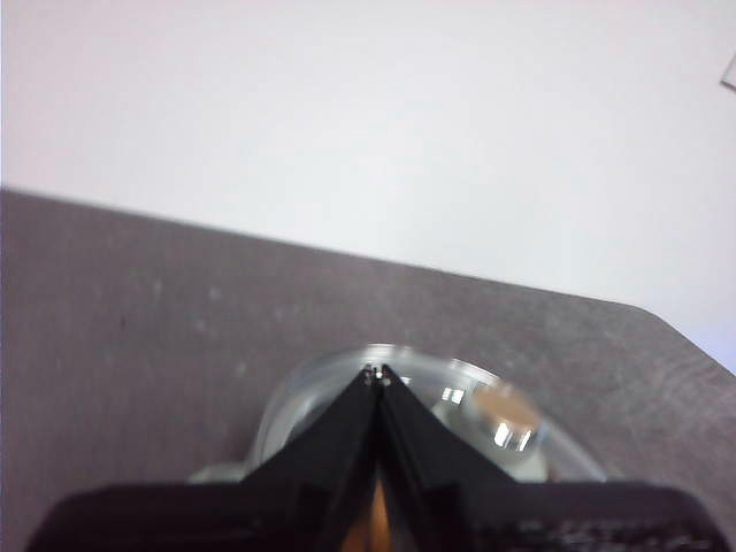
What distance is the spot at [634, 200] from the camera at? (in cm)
about 103.3 cm

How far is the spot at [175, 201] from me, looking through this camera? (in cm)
about 78.1 cm

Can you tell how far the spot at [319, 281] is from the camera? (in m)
about 0.769 m

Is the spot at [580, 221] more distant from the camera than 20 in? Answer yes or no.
yes

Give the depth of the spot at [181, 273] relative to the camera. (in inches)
about 25.9 in

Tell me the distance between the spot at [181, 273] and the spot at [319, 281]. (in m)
about 0.196 m

